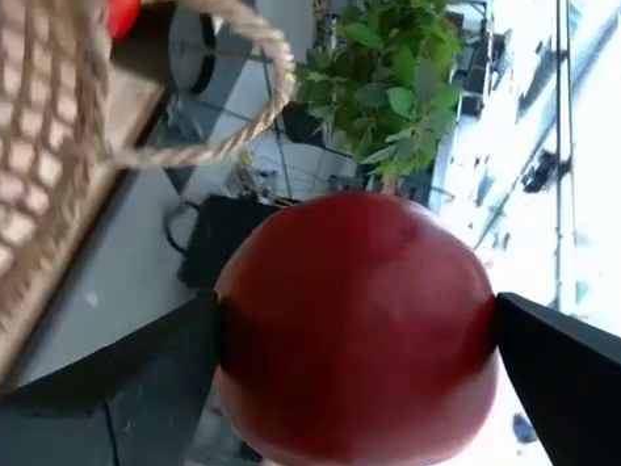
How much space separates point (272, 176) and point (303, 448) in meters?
4.176

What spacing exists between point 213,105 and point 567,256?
2708 mm

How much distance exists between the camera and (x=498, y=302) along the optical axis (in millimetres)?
103

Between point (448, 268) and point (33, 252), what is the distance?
28.2cm

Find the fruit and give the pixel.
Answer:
[356, 323]

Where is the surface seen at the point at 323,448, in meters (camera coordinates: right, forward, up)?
(0.003, 0.090, -0.046)

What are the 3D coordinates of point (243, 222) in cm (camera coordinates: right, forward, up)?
(-43.8, 283.0, 6.9)

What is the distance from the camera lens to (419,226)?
9.8cm

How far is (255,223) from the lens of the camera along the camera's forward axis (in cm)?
282.3

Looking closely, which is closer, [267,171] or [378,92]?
[378,92]

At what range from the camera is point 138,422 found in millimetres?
68

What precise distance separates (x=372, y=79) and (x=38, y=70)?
1.078 feet

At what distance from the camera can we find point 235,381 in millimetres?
99

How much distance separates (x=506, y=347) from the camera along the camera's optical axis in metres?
0.099

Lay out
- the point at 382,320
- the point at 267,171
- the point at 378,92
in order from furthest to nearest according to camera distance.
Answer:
the point at 267,171 > the point at 378,92 > the point at 382,320

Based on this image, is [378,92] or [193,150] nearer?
[193,150]

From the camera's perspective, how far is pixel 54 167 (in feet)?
0.938

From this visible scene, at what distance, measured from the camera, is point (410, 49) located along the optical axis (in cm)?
45.8
